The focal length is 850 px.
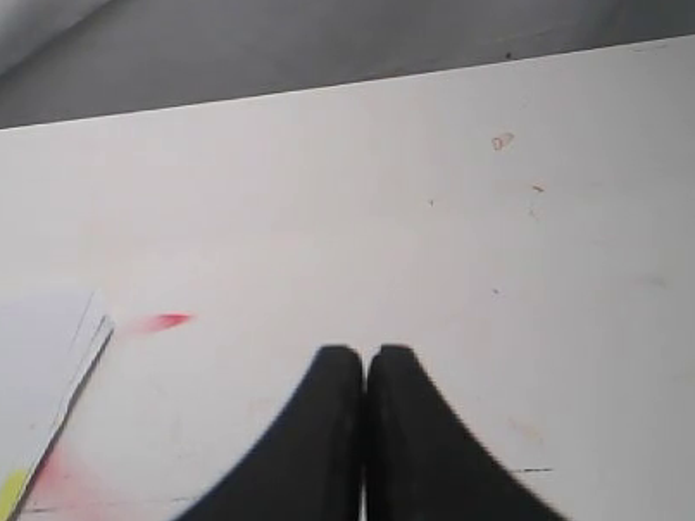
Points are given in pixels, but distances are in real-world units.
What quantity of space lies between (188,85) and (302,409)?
946mm

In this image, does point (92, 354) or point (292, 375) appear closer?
point (292, 375)

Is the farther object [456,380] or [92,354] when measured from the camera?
[92,354]

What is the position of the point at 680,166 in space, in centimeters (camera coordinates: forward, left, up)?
(50.0, -19.6, 5.6)

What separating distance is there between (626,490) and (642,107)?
322 mm

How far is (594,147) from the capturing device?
1.755 ft

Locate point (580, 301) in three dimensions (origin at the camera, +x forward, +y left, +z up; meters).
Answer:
(0.416, -0.114, -0.020)

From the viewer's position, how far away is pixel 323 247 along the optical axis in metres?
0.493

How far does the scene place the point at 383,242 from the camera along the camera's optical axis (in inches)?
19.13

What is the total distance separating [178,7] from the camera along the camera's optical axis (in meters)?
0.940

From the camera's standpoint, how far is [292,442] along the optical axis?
0.089 m

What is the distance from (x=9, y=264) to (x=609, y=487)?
38.2 cm

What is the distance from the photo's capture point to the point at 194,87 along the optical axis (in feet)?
3.276

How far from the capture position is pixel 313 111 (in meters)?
0.653

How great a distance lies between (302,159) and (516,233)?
7.07 inches

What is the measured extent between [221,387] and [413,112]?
0.291 metres

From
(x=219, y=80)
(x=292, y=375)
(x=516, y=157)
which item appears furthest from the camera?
(x=219, y=80)

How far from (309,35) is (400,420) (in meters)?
0.912

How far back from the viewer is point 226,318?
0.454 metres

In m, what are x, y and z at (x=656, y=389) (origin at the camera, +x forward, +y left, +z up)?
(0.362, -0.130, -0.054)

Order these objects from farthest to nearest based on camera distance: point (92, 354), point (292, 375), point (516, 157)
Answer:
point (516, 157)
point (92, 354)
point (292, 375)

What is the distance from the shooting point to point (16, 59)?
970 mm

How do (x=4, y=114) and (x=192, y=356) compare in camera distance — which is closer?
(x=192, y=356)
